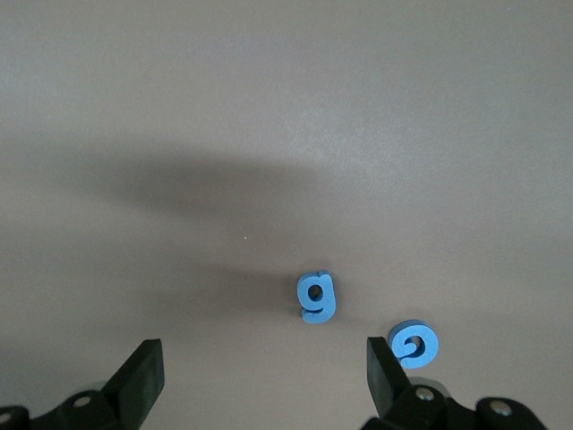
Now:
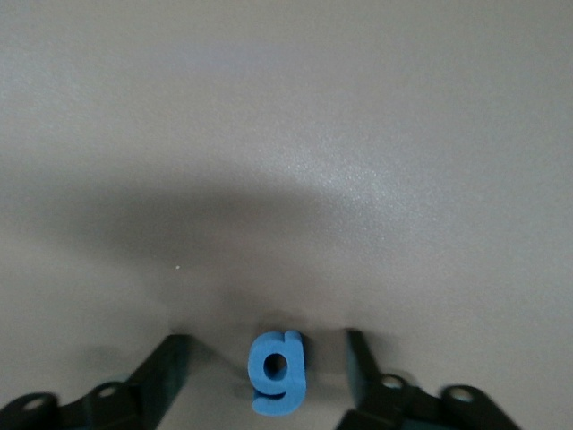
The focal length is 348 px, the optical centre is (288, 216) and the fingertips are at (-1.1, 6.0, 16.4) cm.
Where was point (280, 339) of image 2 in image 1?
[317, 276]
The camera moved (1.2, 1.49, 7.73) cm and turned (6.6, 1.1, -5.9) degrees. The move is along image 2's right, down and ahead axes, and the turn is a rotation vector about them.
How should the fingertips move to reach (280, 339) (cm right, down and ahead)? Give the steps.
In image 1: (317, 276)
Lens distortion: small
Corrected for the turn = (317, 276) rotated by (-6.6, -1.1, 5.9) degrees = (302, 321)
Disparity in x = 302 - 280 = 22 px
Pixels from centre = 302 - 288 = 14 px
Depth = (focal length * move right - pixels from centre * move ahead) / disparity = (348 * 1.2 - 14 * 7.73) / 22 = (417.6 - 108.22) / 22 = 309.38 / 22 = 14.1 cm
Right of the camera = (x - centre x) * depth / focal length = (280 - 288) * 14.1 / 348 = -0.3 cm
Down from the camera = (y - centre y) * depth / focal length = (339 - 216) * 14.1 / 348 = 5.0 cm
From the fingertips = (right, down, depth) - fingertips = (-0.3, 5.0, 14.1) - (-1.1, 6.0, 16.4) = (0.8, -1.0, -2.3) cm
Would the fingertips close on that exact spot? maybe
